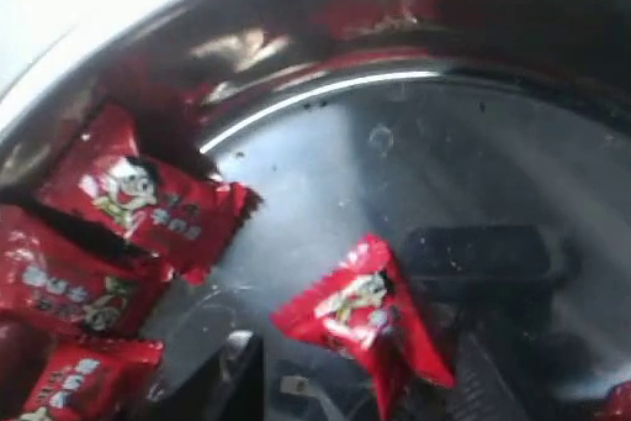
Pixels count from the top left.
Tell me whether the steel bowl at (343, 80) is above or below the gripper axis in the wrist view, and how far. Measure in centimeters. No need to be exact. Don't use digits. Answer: five centimetres up
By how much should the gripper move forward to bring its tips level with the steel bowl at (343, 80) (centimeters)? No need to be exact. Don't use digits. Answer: five centimetres
